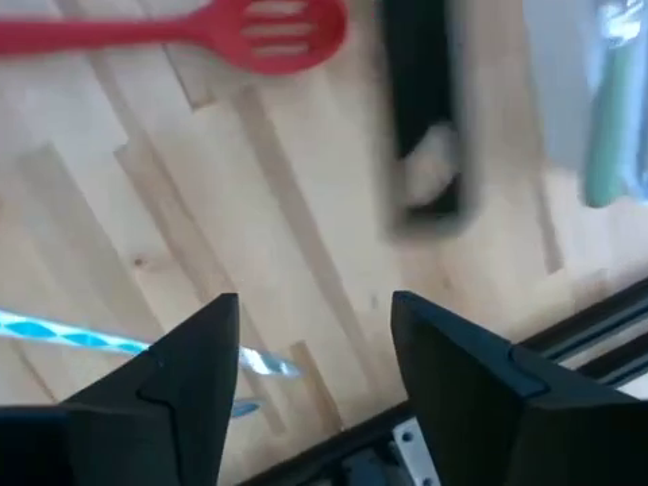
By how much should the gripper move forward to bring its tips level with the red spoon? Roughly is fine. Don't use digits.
twenty centimetres

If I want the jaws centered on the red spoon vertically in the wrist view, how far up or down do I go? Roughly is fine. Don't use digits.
eight centimetres up

